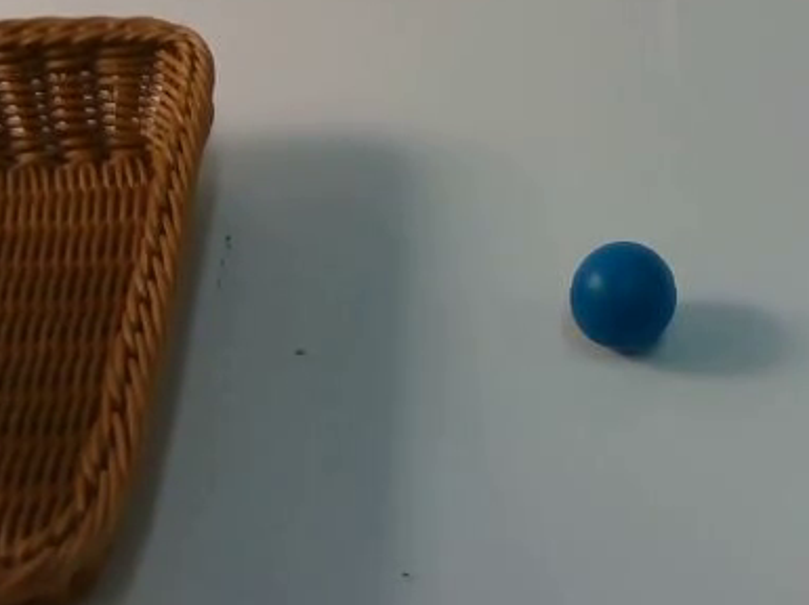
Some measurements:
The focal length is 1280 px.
- What depth would a depth sensor at the camera report for the ball in cm?
- about 49.3 cm
- Edge to edge, how wide is the ball in cm?
- about 4.1 cm
